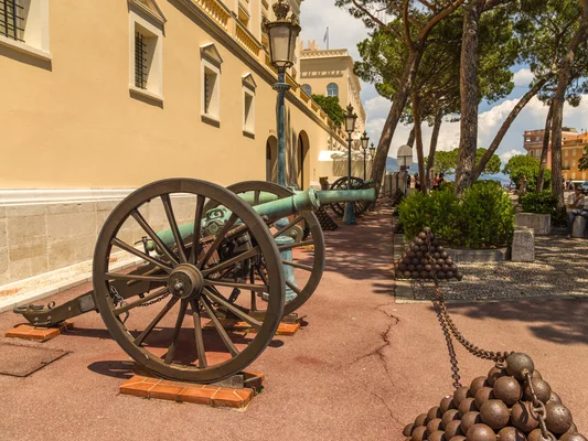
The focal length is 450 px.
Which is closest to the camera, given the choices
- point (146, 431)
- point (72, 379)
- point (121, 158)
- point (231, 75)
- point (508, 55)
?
point (146, 431)

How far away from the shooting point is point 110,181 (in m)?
8.18

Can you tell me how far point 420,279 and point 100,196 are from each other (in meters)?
5.45

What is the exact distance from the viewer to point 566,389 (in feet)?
10.5

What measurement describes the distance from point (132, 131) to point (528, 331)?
7.49 metres

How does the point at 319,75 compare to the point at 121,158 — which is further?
the point at 319,75

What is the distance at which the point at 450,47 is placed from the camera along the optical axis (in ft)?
63.5

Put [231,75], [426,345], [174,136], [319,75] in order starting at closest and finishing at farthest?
[426,345]
[174,136]
[231,75]
[319,75]

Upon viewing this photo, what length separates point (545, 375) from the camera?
3.45m

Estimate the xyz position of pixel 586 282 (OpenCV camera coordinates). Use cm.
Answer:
(434, 93, 655)

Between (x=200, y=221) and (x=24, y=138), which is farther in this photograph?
(x=24, y=138)

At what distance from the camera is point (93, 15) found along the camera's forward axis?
24.9ft

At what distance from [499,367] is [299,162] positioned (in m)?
23.8

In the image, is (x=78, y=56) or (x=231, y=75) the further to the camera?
(x=231, y=75)

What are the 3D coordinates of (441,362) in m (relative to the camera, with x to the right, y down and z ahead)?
(1.22, 1.17, 3.67)

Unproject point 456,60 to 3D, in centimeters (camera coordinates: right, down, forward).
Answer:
(714, -707, 1959)

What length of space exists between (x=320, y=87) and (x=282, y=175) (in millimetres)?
42537

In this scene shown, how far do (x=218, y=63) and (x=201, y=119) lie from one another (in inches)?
85.9

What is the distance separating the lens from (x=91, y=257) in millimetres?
7335

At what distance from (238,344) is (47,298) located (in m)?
3.03

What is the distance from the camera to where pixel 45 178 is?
670 centimetres

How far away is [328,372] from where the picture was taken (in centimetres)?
351

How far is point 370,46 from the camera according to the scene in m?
24.7
